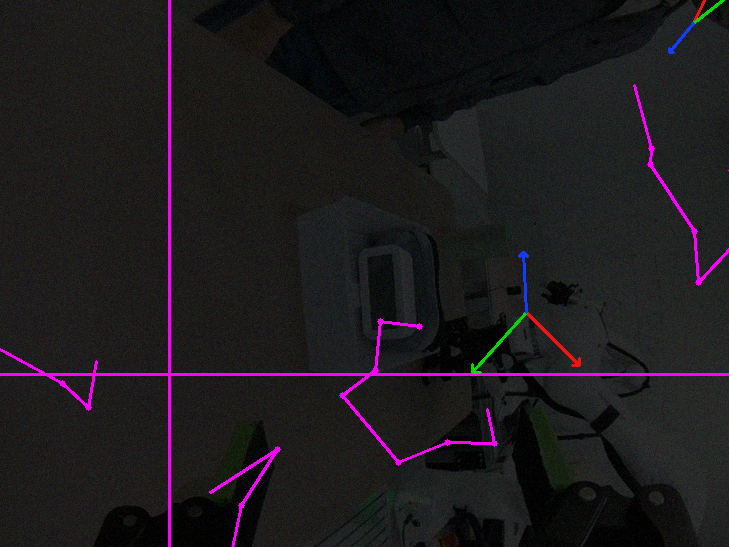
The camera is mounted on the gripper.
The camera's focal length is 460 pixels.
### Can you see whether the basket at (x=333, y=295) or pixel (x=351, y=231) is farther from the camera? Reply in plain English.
Of the basket at (x=333, y=295) and pixel (x=351, y=231), the camera is farther from pixel (x=351, y=231).

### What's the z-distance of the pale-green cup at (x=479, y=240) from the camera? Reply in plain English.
Measured from the camera, the pale-green cup at (x=479, y=240) is 1024 mm away.

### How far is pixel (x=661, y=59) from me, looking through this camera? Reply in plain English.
In camera coordinates, pixel (x=661, y=59) has a depth of 2058 mm.

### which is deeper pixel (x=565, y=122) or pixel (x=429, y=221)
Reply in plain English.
Between pixel (x=565, y=122) and pixel (x=429, y=221), the one lying at greater depth is pixel (x=565, y=122).

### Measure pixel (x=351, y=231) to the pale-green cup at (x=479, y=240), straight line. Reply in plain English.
A string stretched from pixel (x=351, y=231) to the pale-green cup at (x=479, y=240) would measure 455 mm.

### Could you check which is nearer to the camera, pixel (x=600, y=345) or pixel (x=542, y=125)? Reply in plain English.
Measured from the camera, the closer of pixel (x=600, y=345) and pixel (x=542, y=125) is pixel (x=600, y=345).

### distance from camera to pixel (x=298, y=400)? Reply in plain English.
From where the picture was taken, pixel (x=298, y=400) is about 520 mm away.

